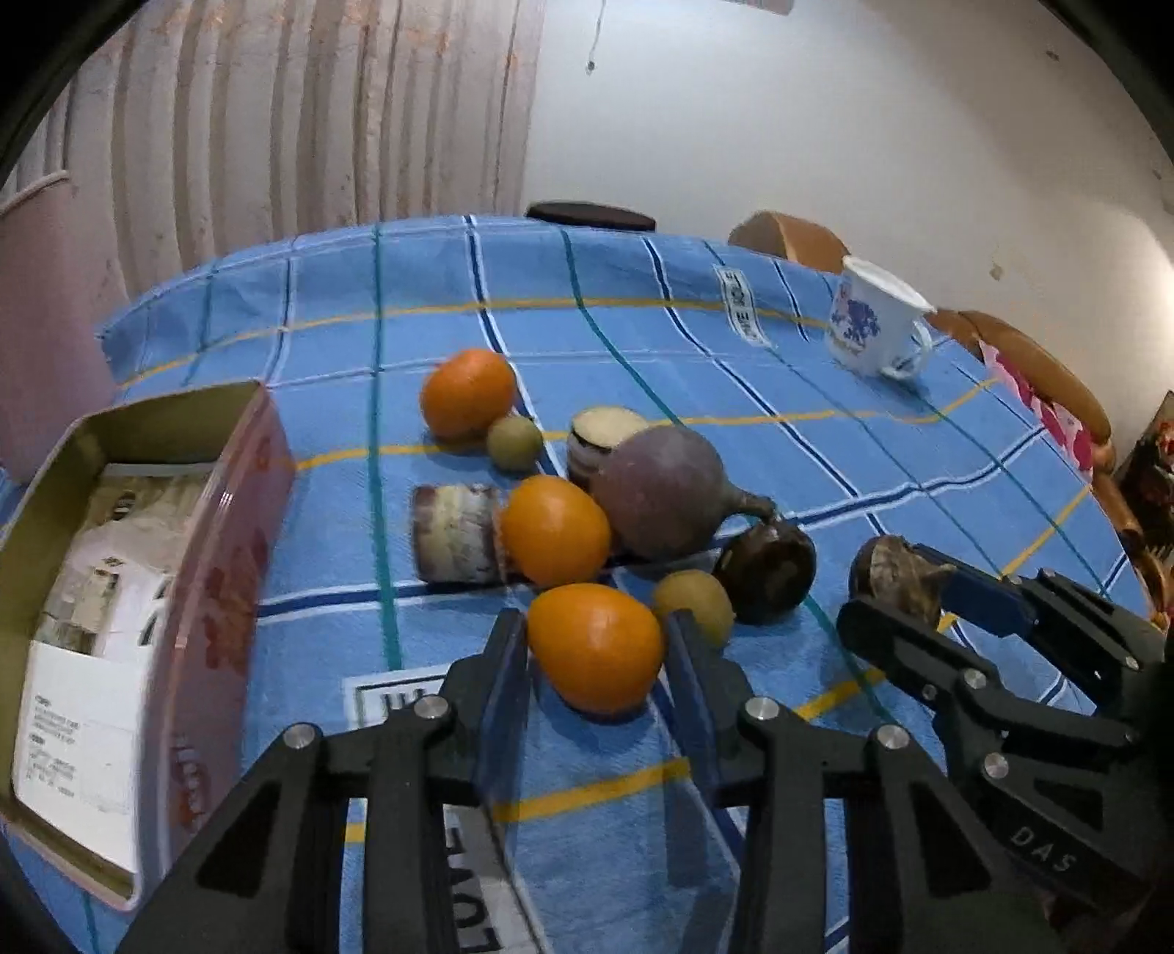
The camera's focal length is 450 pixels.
Operator: How far away from the viewer does the white mug seen at [874, 319] sit?
a: 16 cm
b: 8 cm
c: 33 cm
Robot: c
Operator: I'm trying to figure out if the dark brown fruit seen at [764, 568] or the small green fruit seen at [515, 442] is closer to the camera. Which?
a: the small green fruit
b: the dark brown fruit
Robot: b
Operator: Wider than 1 cm? I mean the small green fruit seen at [515, 442].
a: No
b: Yes
Robot: b
Operator: What's the 3D distance the white mug seen at [874, 319] to the small green fruit seen at [515, 442]?
a: 17 cm
b: 35 cm
Robot: b
